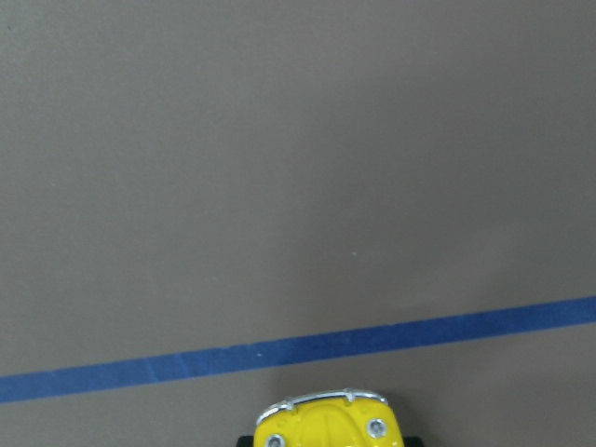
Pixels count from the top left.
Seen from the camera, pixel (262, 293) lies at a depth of 164 mm.
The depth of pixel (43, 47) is 156 mm.
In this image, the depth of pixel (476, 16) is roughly 161 mm.
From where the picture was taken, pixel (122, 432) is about 165 mm away.
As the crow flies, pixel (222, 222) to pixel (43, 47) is 90 mm.
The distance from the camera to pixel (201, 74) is 158 mm.
